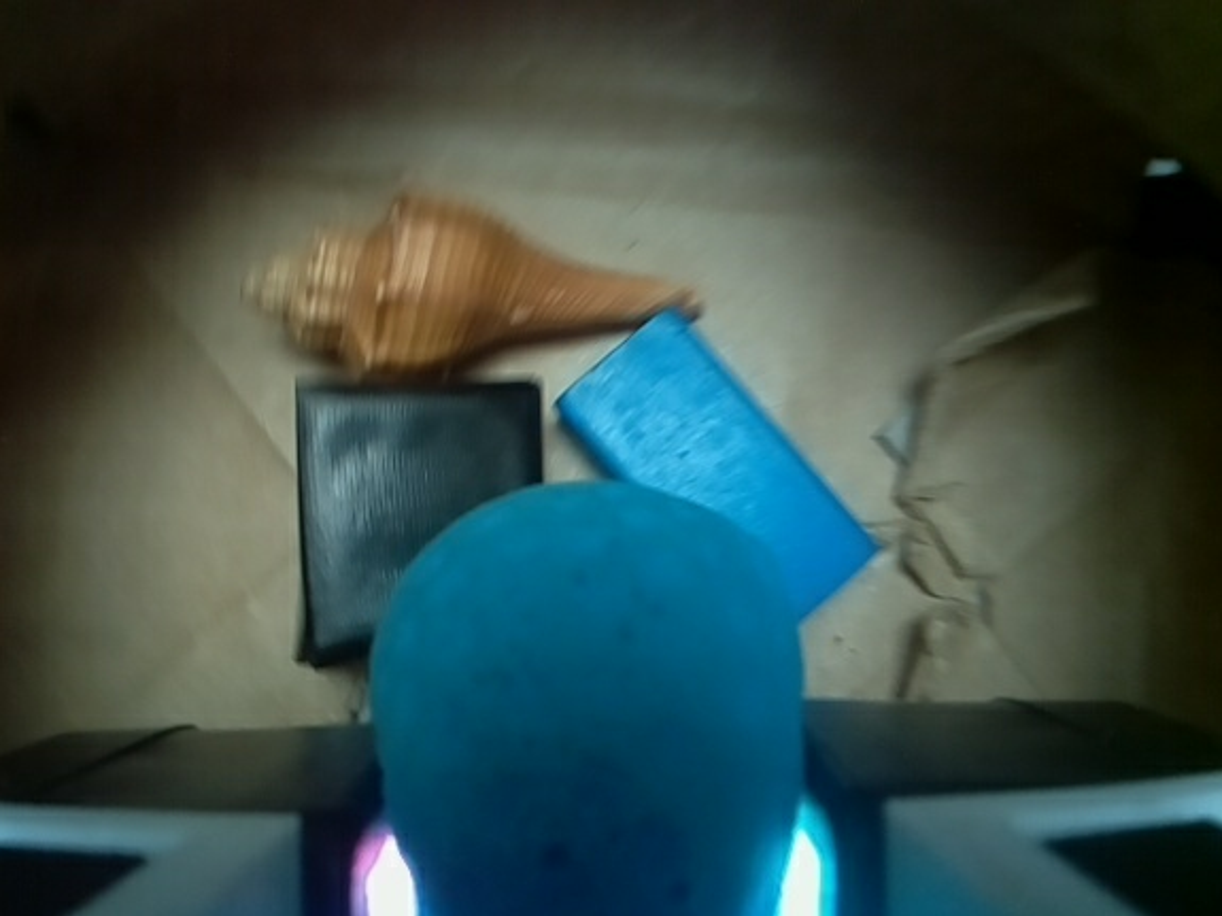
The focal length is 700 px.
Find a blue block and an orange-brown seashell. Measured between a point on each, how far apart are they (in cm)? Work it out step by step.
Blue block: at (659, 413), depth ~ 13.2 cm
Orange-brown seashell: at (440, 285), depth ~ 12.0 cm
Gap in the image plane ~ 4.4 cm
Depth gap = 13.2 - 12.0 = 1.2 cm
Straight-line distance = sqrt(gap in the image plane**2 + depth gap**2) = sqrt(4.4**2 + 1.2**2) = 4.6 cm
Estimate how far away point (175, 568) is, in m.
0.142
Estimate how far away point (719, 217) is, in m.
0.147
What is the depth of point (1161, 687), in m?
0.136
